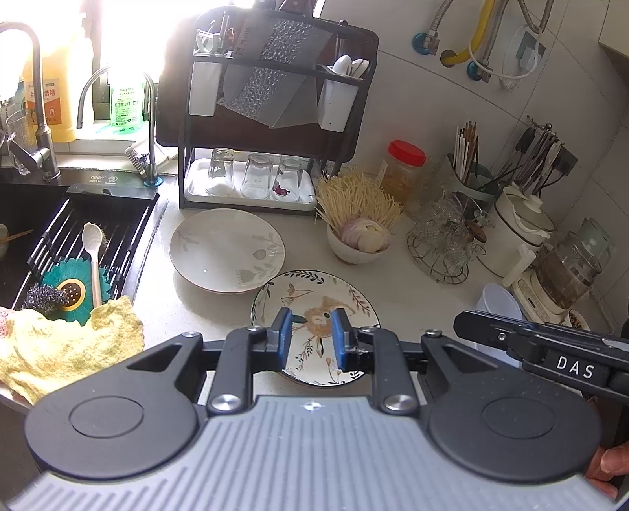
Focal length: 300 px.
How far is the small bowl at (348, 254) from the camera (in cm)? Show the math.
Physical size ~ 8.8 cm
Opposite edges: (328, 240), (375, 259)
Apparent size = sqrt((375 - 328)**2 + (259 - 240)**2) = 51 px
Depth = focal length * physical size / apparent size = 300 * 8.8 / 51 = 51.8 cm
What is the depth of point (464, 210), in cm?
58.8
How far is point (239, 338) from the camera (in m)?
0.10
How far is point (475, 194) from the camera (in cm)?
67.2
